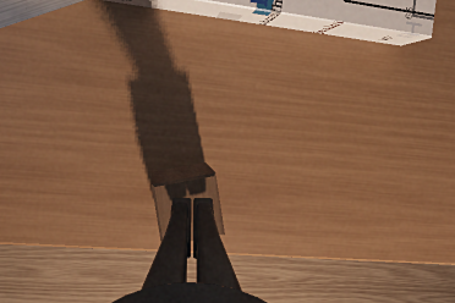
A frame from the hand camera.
### The point at (115, 48) and the block seen at (185, 187), which one is more close to the robot fingers?
Go with the block seen at (185, 187).

